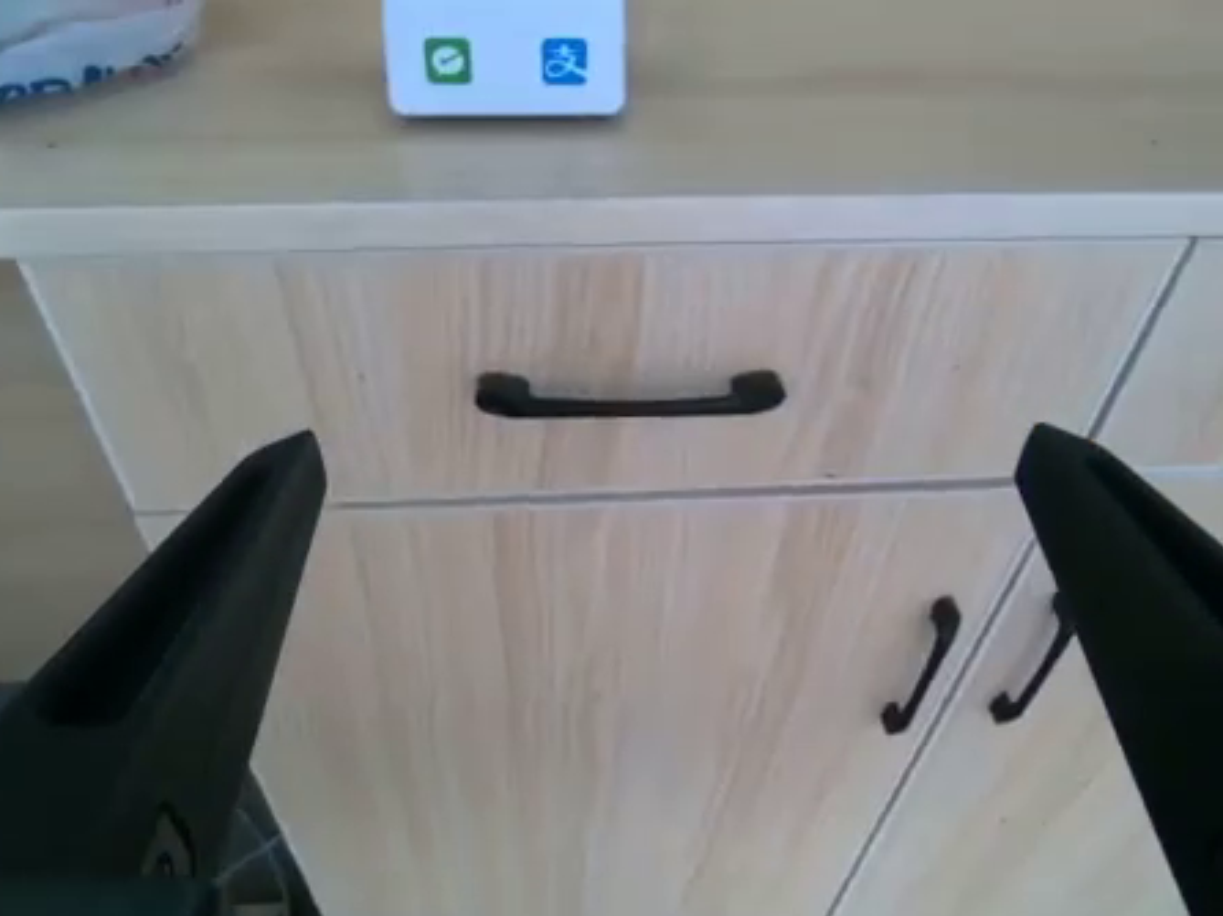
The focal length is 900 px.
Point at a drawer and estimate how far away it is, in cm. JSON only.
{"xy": [930, 346], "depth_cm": 40.1}
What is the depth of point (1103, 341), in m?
0.41
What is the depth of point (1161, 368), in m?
0.43
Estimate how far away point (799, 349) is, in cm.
39.2
